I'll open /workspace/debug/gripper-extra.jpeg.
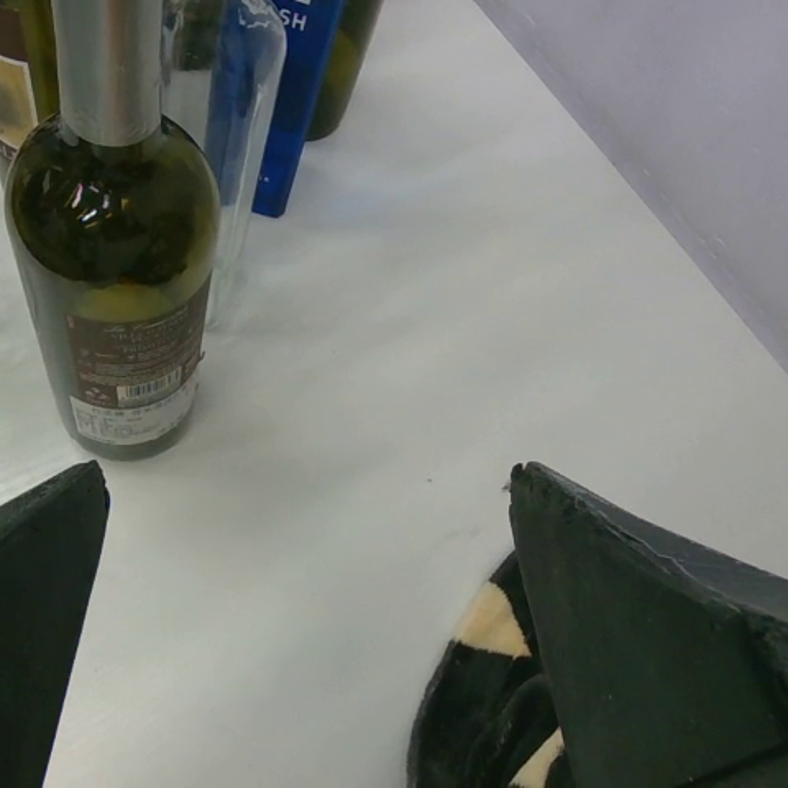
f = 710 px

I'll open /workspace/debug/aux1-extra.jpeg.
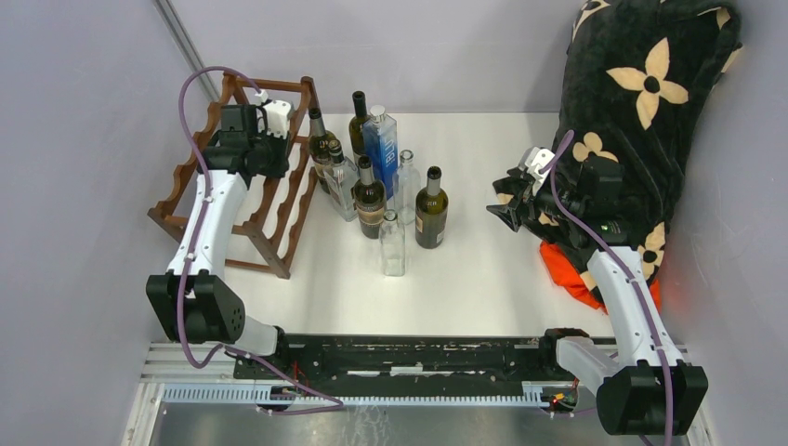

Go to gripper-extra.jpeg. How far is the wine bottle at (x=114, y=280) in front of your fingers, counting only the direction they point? 98 mm
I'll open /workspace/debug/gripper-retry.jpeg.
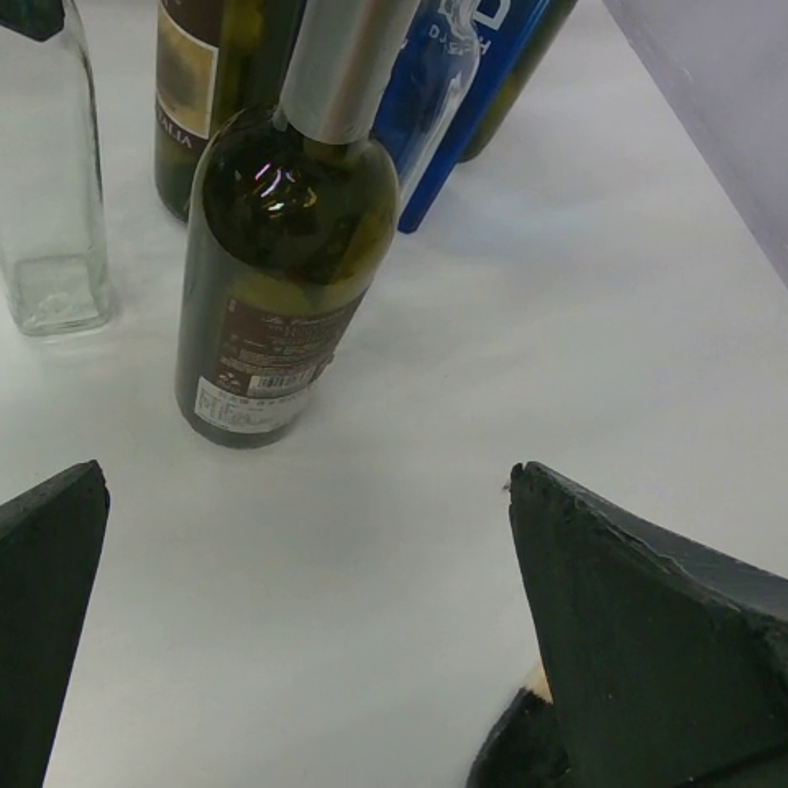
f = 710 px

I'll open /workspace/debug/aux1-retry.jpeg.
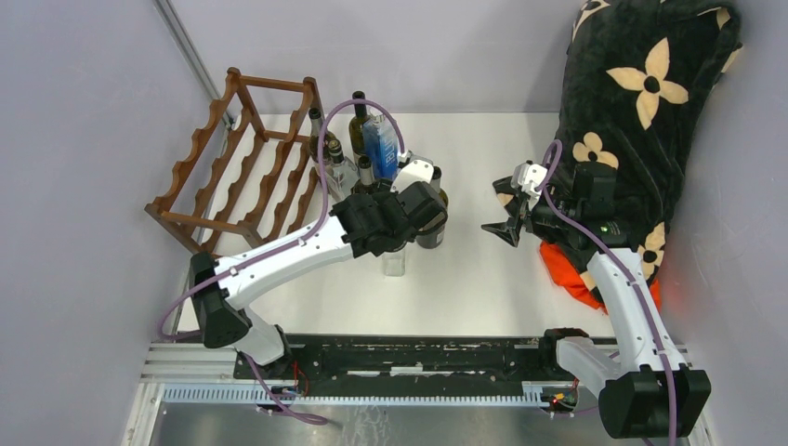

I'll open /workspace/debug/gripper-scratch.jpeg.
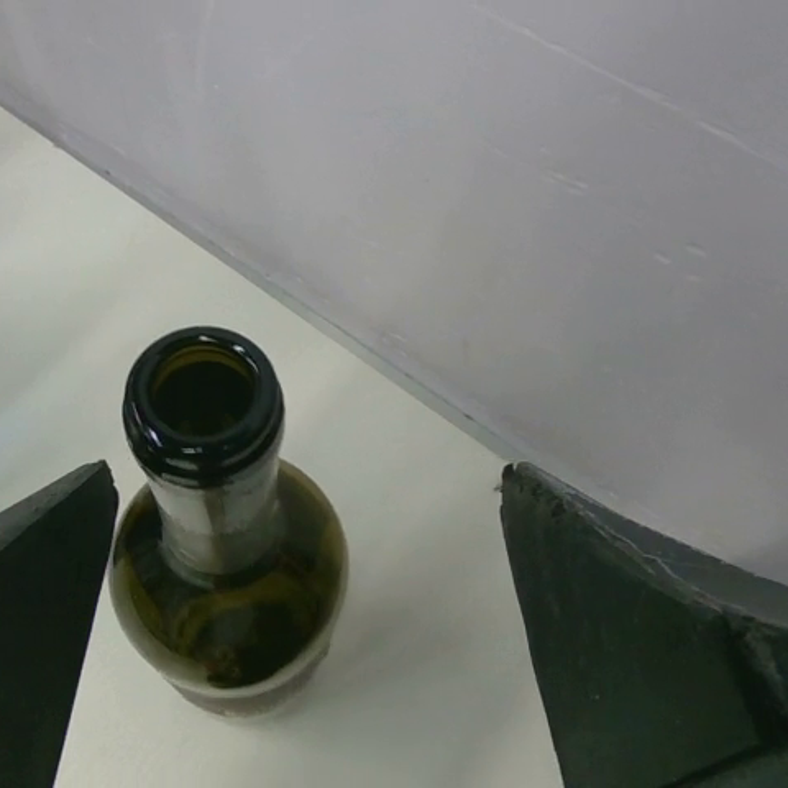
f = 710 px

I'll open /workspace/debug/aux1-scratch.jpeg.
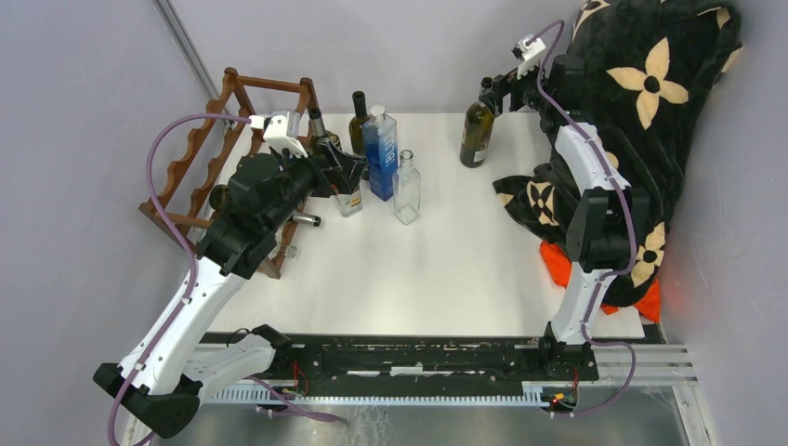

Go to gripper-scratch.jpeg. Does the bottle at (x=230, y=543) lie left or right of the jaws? left
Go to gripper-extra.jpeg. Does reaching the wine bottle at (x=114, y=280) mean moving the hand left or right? left
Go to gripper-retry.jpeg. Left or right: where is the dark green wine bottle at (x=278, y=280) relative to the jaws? left
